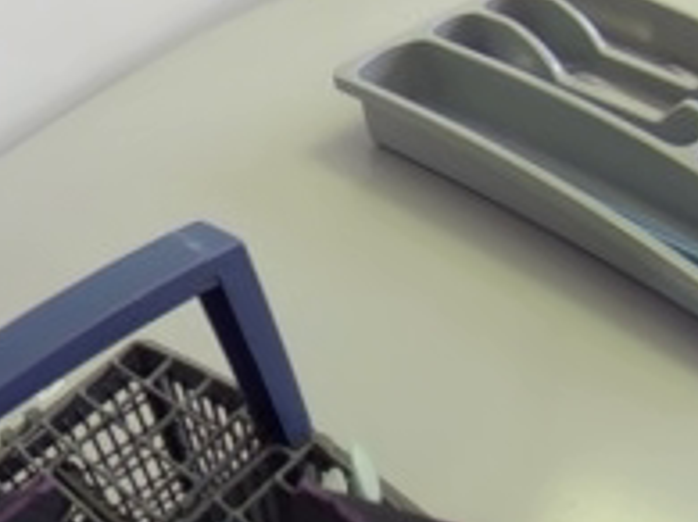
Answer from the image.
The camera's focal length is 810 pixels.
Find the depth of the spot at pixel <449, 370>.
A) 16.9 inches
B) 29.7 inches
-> A
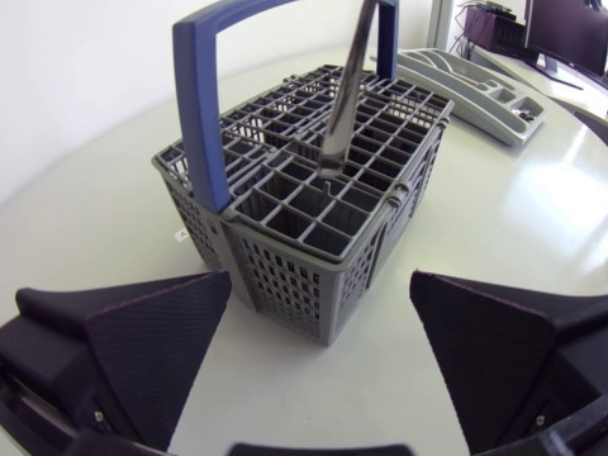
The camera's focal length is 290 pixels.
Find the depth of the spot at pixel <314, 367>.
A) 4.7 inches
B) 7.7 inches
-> B
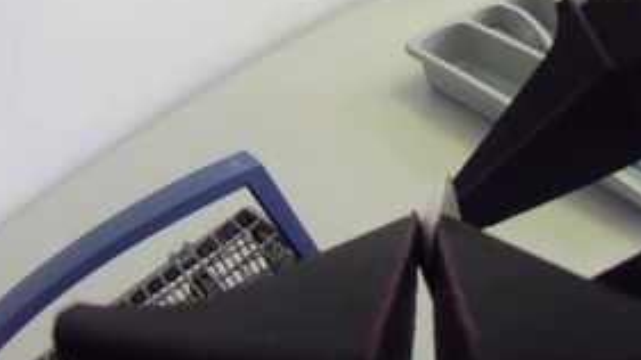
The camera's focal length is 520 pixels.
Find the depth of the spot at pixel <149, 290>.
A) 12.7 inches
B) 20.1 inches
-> A
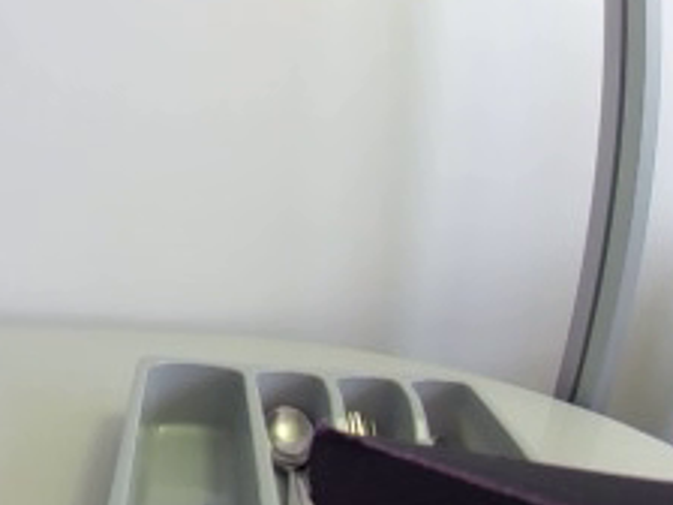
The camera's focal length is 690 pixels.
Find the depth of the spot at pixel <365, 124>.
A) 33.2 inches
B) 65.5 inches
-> A
